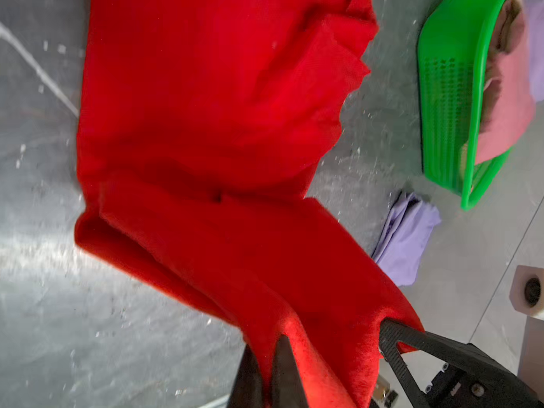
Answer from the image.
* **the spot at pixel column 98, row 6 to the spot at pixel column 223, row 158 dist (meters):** 0.124
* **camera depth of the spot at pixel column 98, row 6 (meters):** 0.153
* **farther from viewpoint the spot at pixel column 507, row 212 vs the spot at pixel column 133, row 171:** spot at pixel column 507, row 212
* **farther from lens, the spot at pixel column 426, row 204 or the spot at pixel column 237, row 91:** spot at pixel column 426, row 204
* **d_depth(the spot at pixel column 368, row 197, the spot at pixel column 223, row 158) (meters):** 0.208
